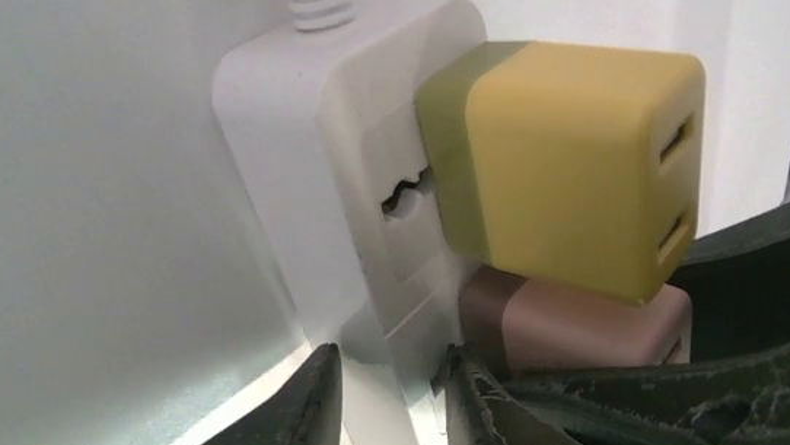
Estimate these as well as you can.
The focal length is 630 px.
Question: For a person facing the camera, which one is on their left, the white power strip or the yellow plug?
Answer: the yellow plug

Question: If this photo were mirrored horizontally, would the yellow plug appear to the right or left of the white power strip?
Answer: left

